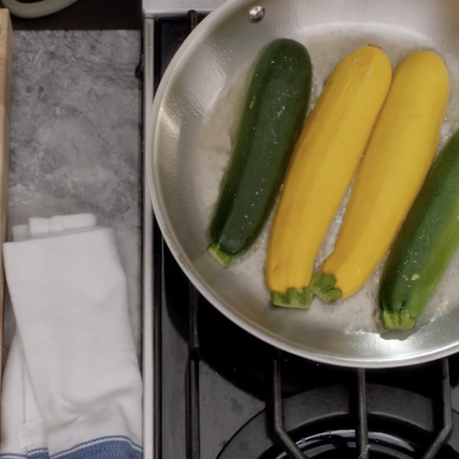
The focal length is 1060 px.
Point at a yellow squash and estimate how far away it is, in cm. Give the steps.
Position in the image: (322, 170)
Edge pixels: (273, 302), (369, 45)
Size in pixels = sqrt((369 - 273)^2 + (302 - 45)^2) = 274 px
True size ≈ 18.4 cm
Distance from the camera = focal length * true size / size in pixels = 1060 * 18.4 / 274 = 71.2 cm
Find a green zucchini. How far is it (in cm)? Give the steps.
Position in the image: (262, 146)
Edge pixels: (224, 265), (293, 40)
Size in pixels = sqrt((293 - 224)^2 + (265 - 40)^2) = 235 px
True size ≈ 15.9 cm
Distance from the camera = focal length * true size / size in pixels = 1060 * 15.9 / 235 = 71.7 cm
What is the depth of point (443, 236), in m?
0.70
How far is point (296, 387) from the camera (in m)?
0.71
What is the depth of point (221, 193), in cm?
72.1
